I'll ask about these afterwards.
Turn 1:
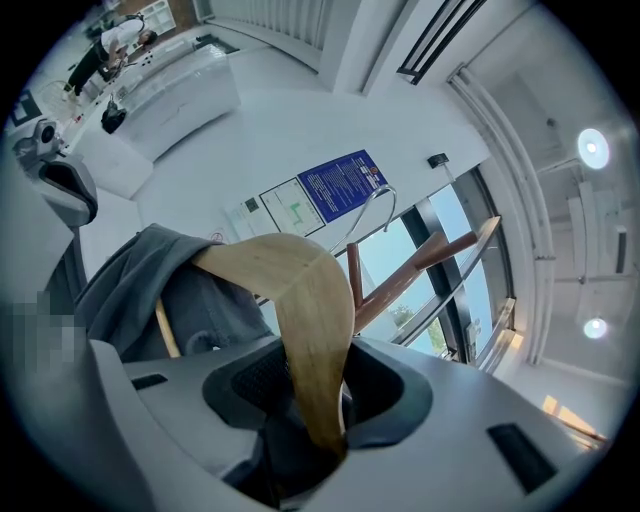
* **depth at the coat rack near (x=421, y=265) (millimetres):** 202
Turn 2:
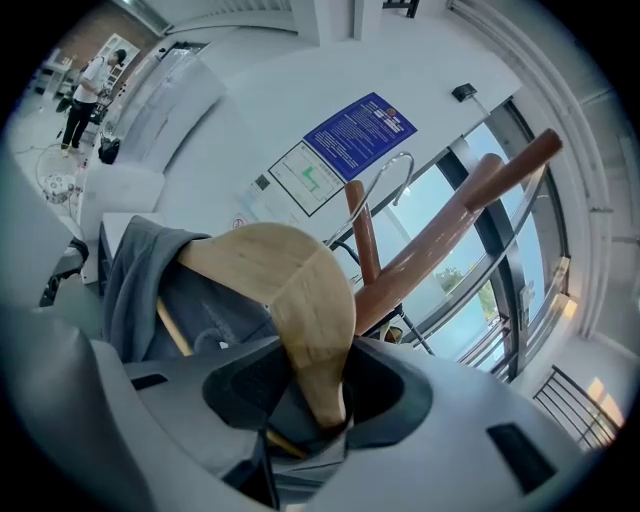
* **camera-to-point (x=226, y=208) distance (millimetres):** 683
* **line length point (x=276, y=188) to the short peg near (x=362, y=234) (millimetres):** 605
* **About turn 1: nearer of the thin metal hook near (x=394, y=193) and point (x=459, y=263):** thin metal hook near (x=394, y=193)
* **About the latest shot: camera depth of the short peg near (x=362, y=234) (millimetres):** 130
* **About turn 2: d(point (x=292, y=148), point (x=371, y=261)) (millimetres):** 688
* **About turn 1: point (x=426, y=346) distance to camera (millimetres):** 1255
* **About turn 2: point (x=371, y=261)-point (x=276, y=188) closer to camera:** point (x=371, y=261)
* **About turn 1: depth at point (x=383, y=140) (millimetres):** 793
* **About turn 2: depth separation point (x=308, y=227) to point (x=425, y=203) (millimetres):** 287
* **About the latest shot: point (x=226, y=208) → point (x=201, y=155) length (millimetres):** 390
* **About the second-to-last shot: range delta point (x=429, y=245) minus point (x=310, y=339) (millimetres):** 139
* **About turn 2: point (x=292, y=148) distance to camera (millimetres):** 572
